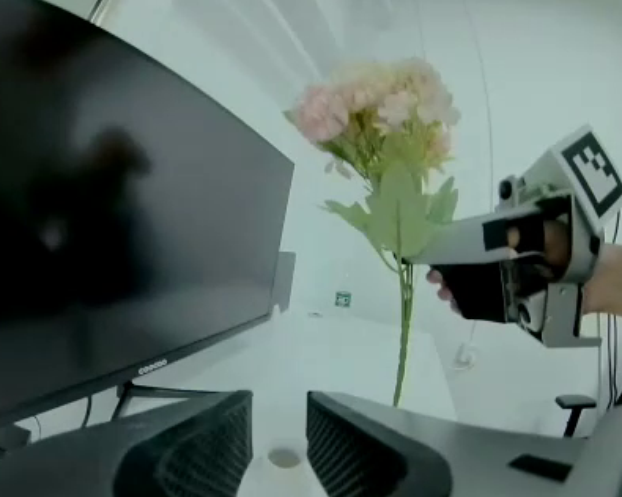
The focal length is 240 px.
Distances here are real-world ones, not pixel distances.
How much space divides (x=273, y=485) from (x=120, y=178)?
0.986 feet

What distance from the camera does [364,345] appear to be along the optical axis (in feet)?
2.332

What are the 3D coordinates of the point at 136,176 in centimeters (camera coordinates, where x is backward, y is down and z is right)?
(-19.6, -7.6, -16.8)

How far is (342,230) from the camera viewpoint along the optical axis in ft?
3.876

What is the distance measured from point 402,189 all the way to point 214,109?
10.42 inches

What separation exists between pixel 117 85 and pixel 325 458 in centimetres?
30.8

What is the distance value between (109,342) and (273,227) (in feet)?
1.148

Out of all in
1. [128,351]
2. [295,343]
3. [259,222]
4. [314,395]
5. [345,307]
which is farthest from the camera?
[345,307]

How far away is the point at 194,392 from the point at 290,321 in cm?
50.6

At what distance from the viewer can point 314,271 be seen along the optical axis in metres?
1.161

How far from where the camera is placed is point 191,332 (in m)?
0.302

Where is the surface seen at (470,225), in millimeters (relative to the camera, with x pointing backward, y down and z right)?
(-145, -17, 104)

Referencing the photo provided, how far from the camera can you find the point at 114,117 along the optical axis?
0.529 ft

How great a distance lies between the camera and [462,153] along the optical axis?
3.312ft

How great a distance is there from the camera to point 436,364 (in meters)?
0.631

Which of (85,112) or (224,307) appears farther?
(224,307)

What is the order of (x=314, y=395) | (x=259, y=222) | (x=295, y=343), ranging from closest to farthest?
(x=314, y=395) → (x=259, y=222) → (x=295, y=343)

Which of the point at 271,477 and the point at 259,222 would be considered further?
the point at 259,222

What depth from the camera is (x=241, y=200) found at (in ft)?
1.203

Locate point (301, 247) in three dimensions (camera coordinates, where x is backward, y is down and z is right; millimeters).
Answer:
(-1048, -4, -41)

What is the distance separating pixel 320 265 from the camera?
46.93 inches

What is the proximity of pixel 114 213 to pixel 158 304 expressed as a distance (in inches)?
4.74

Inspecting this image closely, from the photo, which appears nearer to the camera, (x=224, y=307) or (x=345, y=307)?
(x=224, y=307)
